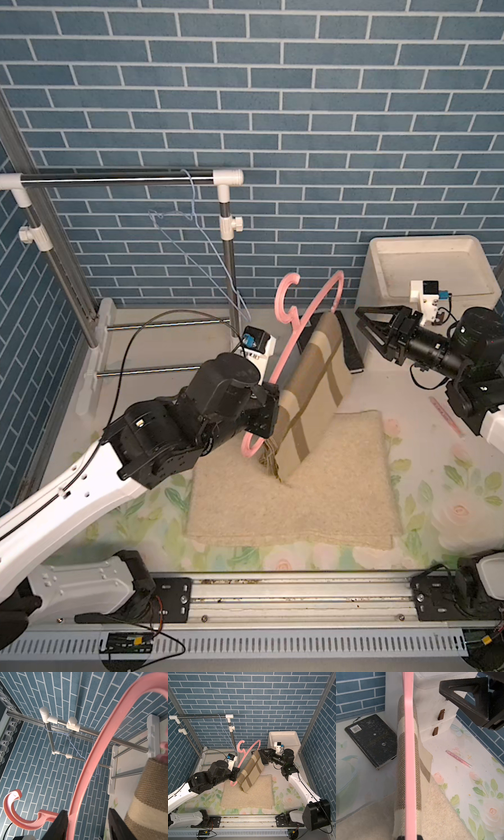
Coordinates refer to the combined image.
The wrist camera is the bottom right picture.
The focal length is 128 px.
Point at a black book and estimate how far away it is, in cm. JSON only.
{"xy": [373, 741], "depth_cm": 49.5}
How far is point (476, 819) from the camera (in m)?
0.441
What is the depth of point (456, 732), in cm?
64.4
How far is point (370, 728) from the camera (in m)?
0.523
